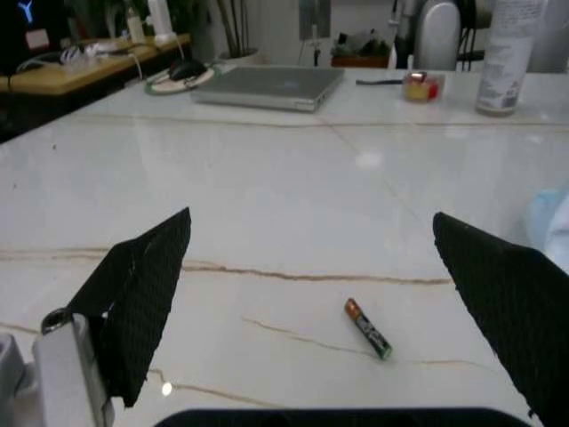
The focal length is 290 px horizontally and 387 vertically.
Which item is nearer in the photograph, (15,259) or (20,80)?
(15,259)

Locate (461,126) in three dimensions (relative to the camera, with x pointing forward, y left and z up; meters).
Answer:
(0.430, -0.271, 0.100)

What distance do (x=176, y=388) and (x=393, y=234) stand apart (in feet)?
0.727

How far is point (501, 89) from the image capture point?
42.2cm

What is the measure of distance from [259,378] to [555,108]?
1.756ft

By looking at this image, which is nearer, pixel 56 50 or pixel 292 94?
pixel 292 94

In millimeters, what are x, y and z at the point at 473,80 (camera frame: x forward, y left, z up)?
(553, -372, 196)

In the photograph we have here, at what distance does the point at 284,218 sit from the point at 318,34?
170.4 cm

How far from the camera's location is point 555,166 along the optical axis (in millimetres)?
336

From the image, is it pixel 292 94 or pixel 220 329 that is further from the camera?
pixel 292 94

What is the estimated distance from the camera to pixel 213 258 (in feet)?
0.972

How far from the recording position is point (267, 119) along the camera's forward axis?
0.536m

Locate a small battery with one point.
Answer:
[368, 330]

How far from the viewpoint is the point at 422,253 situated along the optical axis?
26.8cm

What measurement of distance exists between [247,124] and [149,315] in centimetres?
46.7

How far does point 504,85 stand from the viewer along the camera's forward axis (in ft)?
1.374

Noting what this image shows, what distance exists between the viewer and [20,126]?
169.2 centimetres

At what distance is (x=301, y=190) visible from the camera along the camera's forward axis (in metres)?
0.362
